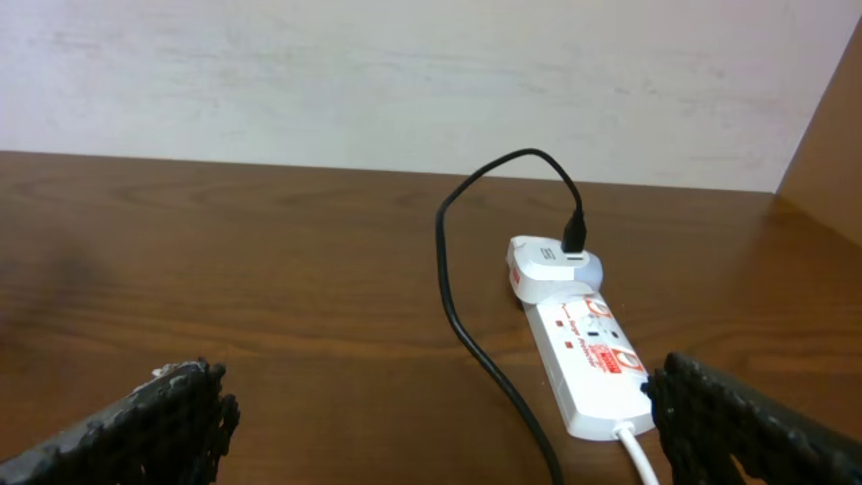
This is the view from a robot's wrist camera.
[INFO] hand lateral shift for the white adapter located at column 594, row 365 (inches): 4.4 right
[INFO] the white adapter located at column 594, row 365 approach depth from the fingertips (inches): 6.4
